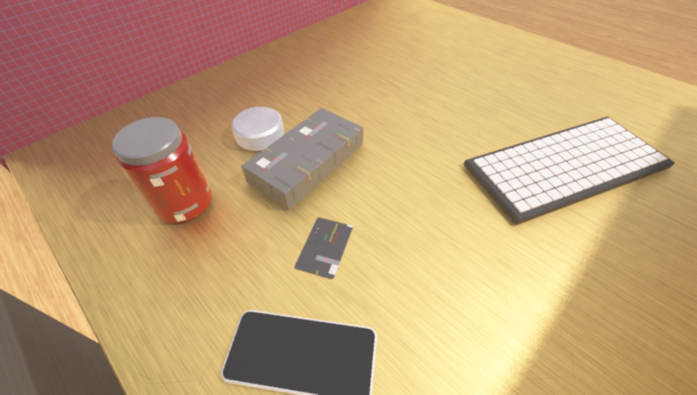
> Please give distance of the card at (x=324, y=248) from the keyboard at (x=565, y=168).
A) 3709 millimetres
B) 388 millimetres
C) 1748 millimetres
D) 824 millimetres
B
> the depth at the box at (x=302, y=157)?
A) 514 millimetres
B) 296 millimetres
A
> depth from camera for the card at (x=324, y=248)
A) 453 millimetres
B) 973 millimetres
A
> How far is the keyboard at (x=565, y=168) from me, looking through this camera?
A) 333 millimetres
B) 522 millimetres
B
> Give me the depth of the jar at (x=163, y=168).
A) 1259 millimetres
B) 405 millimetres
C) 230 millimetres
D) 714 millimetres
B
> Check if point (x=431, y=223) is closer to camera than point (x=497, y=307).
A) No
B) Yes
A
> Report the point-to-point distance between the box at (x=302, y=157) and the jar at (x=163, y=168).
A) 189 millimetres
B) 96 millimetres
A
